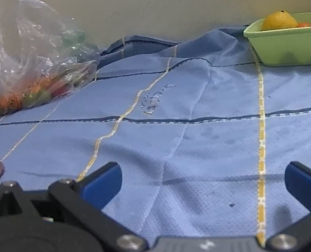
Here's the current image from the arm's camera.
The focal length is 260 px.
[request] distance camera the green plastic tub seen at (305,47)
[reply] 28.0 centimetres
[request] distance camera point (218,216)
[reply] 15.3 centimetres
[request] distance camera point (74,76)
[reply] 45.7 centimetres
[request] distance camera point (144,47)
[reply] 50.7 centimetres
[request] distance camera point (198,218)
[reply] 15.6 centimetres
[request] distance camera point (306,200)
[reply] 10.1 centimetres
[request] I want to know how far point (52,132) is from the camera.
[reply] 32.4 centimetres
